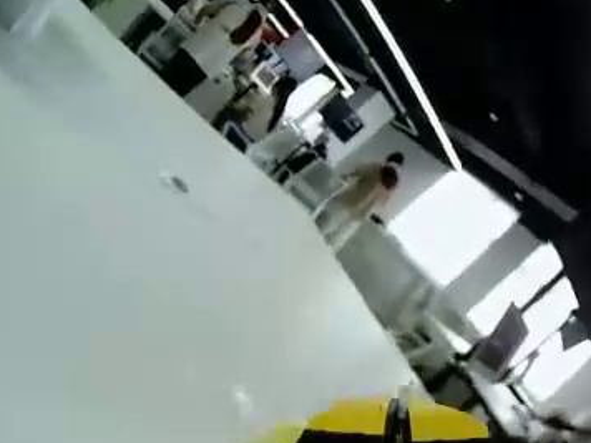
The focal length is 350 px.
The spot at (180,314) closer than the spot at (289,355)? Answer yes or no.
yes
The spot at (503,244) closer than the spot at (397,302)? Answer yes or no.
no
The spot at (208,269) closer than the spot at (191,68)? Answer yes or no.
yes
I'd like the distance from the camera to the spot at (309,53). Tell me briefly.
That's 10.7 feet.
